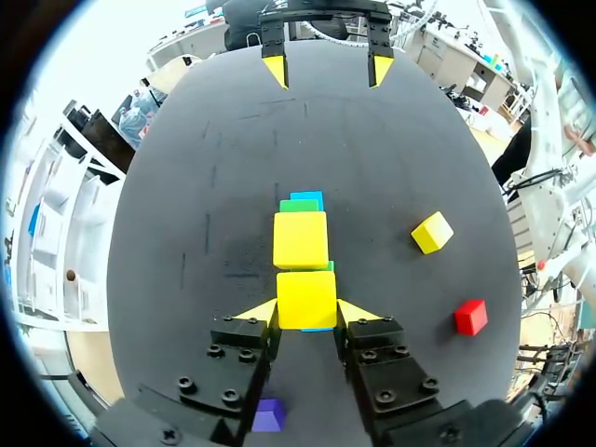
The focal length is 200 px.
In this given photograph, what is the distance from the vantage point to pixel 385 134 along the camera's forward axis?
245 mm

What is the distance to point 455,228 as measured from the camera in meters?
0.20

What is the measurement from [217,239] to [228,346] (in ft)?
0.51

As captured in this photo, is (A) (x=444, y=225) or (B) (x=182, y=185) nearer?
(A) (x=444, y=225)

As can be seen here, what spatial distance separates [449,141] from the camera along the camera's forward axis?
9.69 inches

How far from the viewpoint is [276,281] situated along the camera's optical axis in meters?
0.19

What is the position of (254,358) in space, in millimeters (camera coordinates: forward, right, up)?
(61, -20, -51)

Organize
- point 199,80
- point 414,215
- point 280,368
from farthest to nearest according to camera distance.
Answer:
point 199,80
point 414,215
point 280,368

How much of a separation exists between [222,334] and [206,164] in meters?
0.24

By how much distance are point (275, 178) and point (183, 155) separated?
0.532ft

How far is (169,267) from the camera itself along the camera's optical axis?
0.19 meters

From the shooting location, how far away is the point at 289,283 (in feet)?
0.34

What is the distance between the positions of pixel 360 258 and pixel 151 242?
0.865 feet

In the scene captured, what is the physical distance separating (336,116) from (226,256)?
243 mm

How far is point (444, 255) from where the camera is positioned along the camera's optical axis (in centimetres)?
18.8

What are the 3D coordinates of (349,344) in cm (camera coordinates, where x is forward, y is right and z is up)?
(7.4, 1.9, -5.1)

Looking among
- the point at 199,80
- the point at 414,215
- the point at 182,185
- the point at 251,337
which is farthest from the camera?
the point at 199,80

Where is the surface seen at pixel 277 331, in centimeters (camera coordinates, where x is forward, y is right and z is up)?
(9.4, -1.6, -5.6)

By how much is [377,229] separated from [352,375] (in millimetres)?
162

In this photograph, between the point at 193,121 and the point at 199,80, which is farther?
the point at 199,80

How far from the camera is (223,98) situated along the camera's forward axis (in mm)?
289

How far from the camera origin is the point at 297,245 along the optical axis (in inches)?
4.01

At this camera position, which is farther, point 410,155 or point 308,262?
point 410,155
